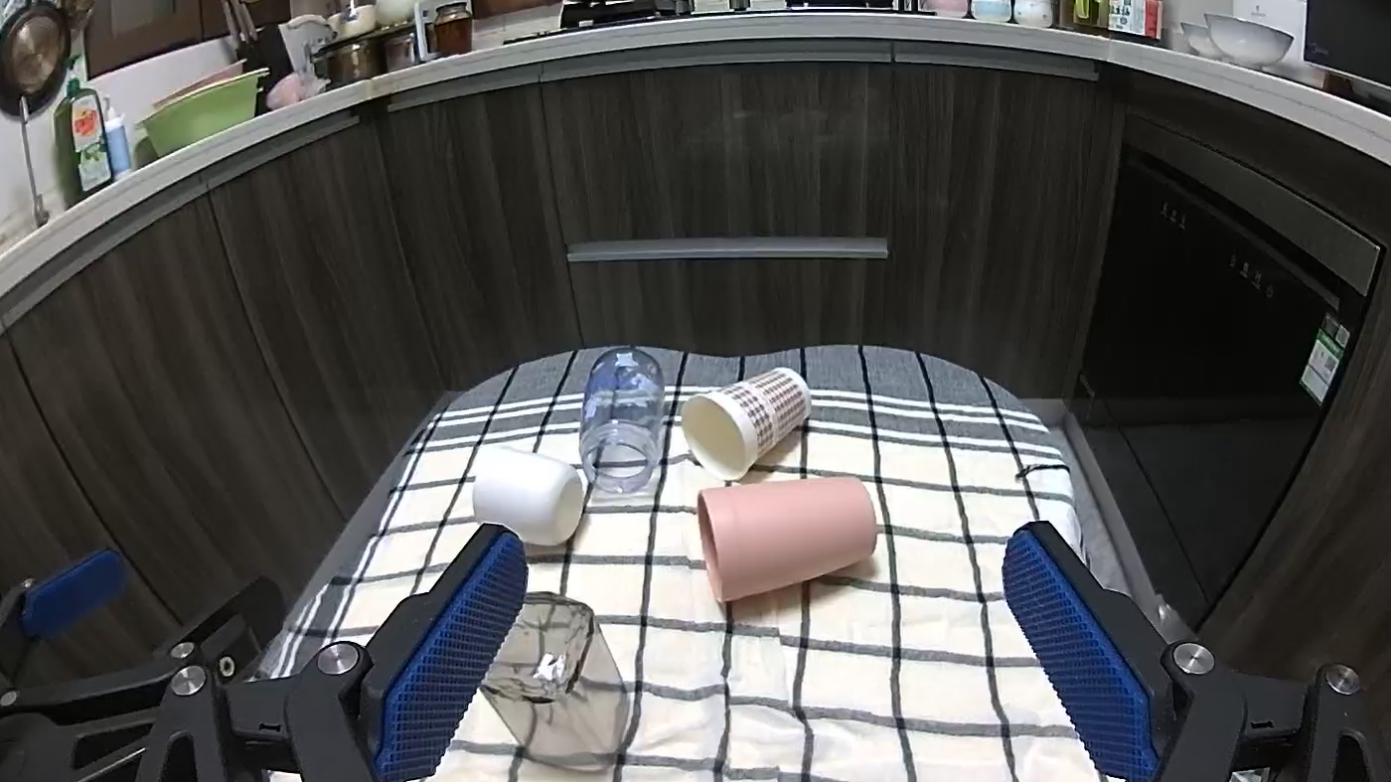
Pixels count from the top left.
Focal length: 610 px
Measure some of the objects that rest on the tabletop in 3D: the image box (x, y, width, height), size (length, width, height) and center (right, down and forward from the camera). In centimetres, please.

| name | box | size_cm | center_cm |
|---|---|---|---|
| pink cup | [697, 478, 180, 125] | [10.8, 4.8, 7.0] | [5.7, 9.9, 37.6] |

